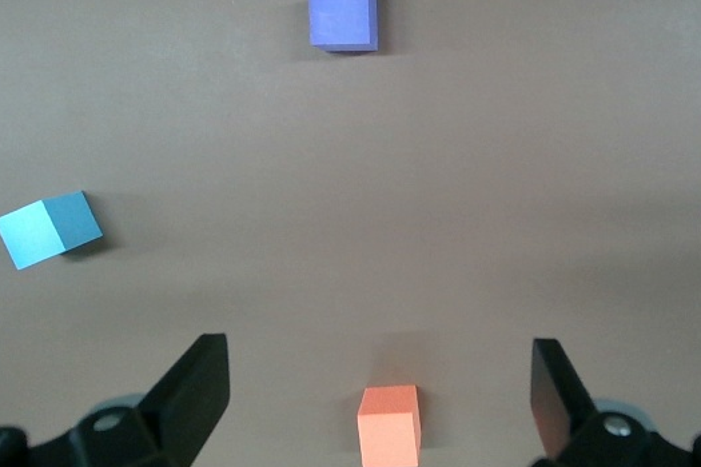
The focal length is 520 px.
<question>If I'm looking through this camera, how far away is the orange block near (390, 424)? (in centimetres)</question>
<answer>Approximately 55.6 centimetres</answer>
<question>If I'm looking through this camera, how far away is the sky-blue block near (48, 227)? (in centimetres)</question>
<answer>Approximately 54.5 centimetres</answer>
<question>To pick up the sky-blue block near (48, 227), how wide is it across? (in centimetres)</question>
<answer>Approximately 5.9 centimetres</answer>
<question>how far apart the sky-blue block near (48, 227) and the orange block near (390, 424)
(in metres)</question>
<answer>Approximately 0.423 metres</answer>
